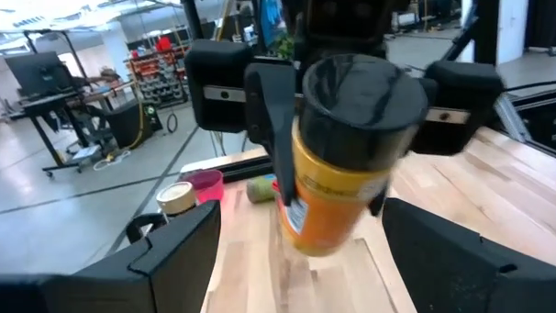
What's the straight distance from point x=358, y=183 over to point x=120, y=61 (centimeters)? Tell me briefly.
Roughly 536.4 centimetres in a straight line.

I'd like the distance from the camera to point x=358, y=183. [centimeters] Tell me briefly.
That's 11.2 centimetres.

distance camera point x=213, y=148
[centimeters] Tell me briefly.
The camera is 339.0 centimetres from point x=213, y=148.

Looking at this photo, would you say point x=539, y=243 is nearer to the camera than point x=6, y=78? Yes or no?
yes

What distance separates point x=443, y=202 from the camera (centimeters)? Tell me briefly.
I'd estimate 47.3 centimetres.

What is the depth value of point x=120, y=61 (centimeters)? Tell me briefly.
Roughly 461.3 centimetres.

